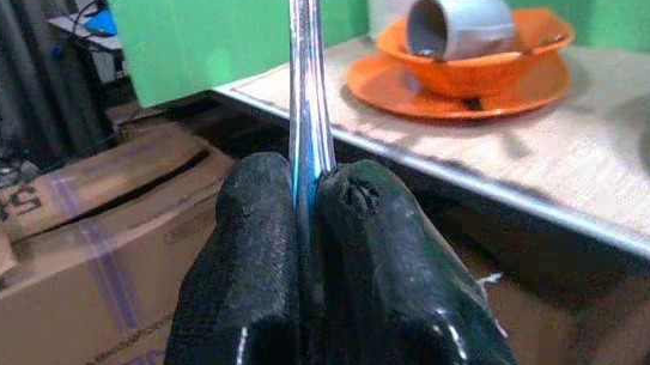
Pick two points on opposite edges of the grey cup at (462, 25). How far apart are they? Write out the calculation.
True span ≈ 10.1 cm
Opposite edges: (408, 29), (514, 23)
Span in pixels = √((514 - 408)² + (29 - 23)²) = 106 px
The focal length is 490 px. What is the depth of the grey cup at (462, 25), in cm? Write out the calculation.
Depth = focal length × true span / span in pixels = 490 × 10.1 / 106 = 46.7 cm
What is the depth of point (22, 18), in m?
1.293
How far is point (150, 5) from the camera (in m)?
0.586
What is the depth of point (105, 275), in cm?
64.4
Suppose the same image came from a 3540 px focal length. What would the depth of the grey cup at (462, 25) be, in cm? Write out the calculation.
Depth = focal length × true span / span in pixels = 3540 × 10.1 / 106 = 337.3 cm
